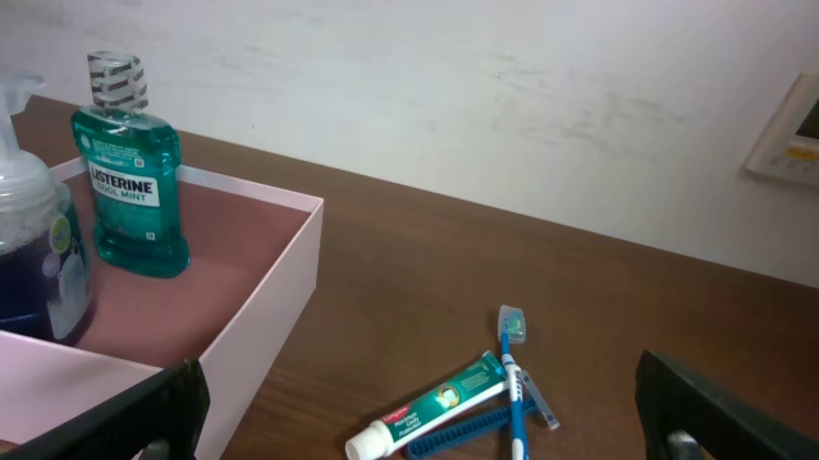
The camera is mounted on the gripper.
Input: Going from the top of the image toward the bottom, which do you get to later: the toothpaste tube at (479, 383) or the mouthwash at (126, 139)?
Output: the toothpaste tube
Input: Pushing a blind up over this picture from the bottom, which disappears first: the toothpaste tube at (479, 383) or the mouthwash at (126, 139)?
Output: the toothpaste tube
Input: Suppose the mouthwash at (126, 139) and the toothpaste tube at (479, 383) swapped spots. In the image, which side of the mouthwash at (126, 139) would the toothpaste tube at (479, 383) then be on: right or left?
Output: left
